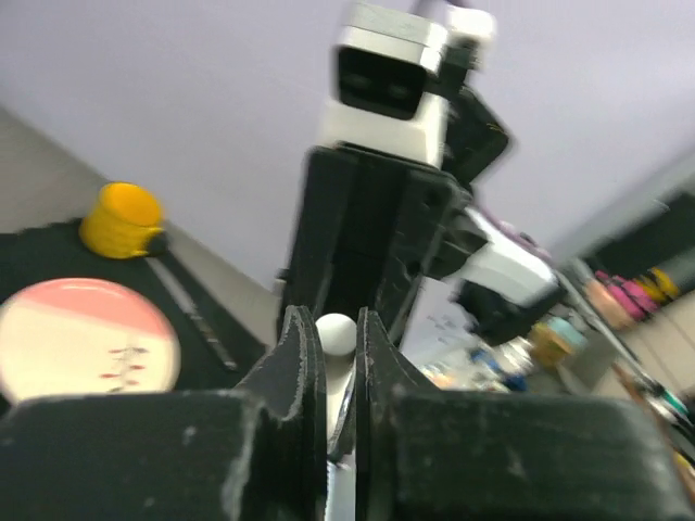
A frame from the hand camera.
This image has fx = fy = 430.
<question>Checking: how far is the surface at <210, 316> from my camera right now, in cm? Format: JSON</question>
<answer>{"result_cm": 69.6}</answer>
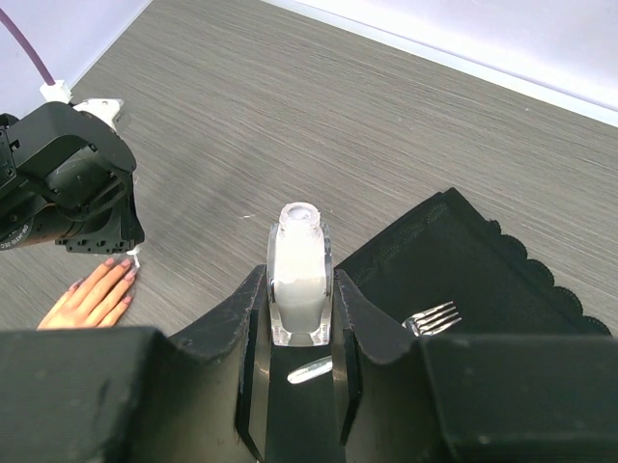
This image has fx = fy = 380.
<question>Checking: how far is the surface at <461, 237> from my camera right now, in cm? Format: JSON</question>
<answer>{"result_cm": 42.9}</answer>
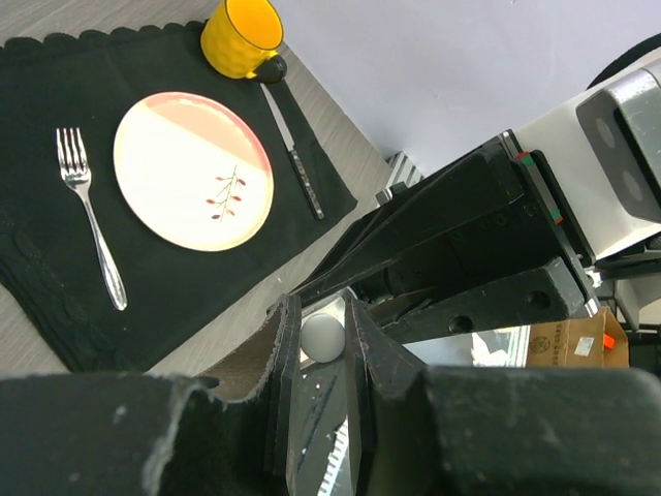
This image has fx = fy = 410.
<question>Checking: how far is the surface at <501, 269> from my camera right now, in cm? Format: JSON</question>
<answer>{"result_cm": 17.1}</answer>
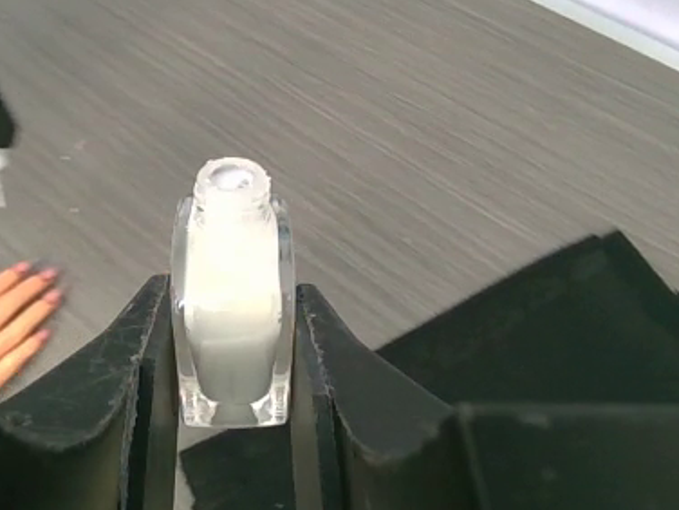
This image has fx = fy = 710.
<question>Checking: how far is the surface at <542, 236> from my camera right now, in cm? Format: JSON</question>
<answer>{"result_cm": 54.6}</answer>
